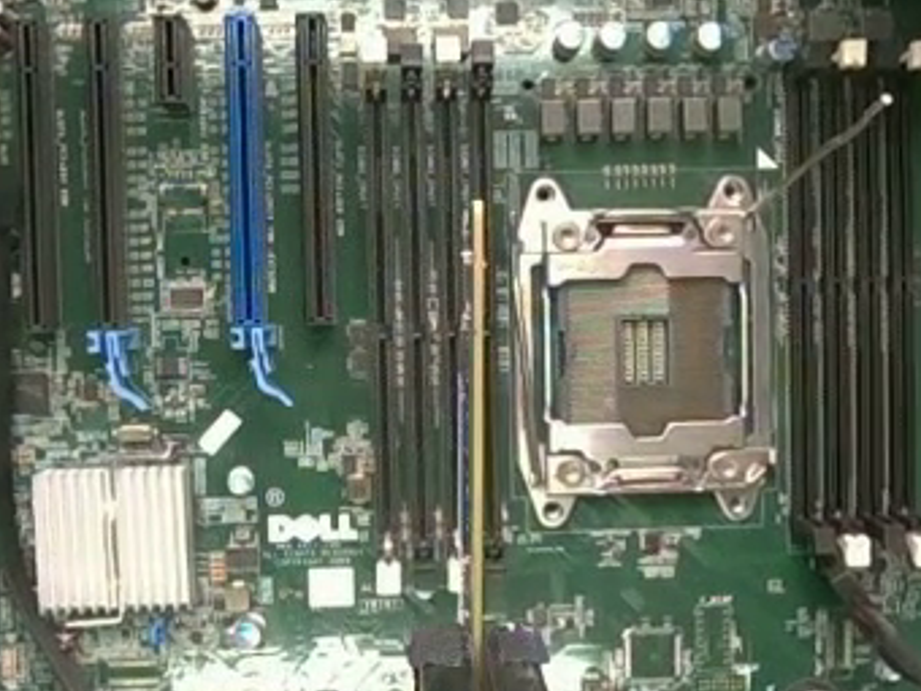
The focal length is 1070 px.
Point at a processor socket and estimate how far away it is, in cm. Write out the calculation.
Position in the image: (637, 331)
Opposite edges: (637, 209), (645, 491)
Size in pixels = sqrt((645 - 637)^2 + (491 - 209)^2) = 282 px
Real size: about 8.4 cm
Distance = focal length * real size / size in pixels = 1070 * 8.4 / 282 = 31.9 cm
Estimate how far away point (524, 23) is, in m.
0.317
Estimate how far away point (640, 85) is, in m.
0.318
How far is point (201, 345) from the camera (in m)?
0.317
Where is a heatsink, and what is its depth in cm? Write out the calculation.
Position in the image: (109, 521)
Opposite edges: (37, 545), (191, 536)
Size in pixels = sqrt((191 - 37)^2 + (545 - 536)^2) = 154 px
Real size: about 4.5 cm
Distance = focal length * real size / size in pixels = 1070 * 4.5 / 154 = 31.3 cm
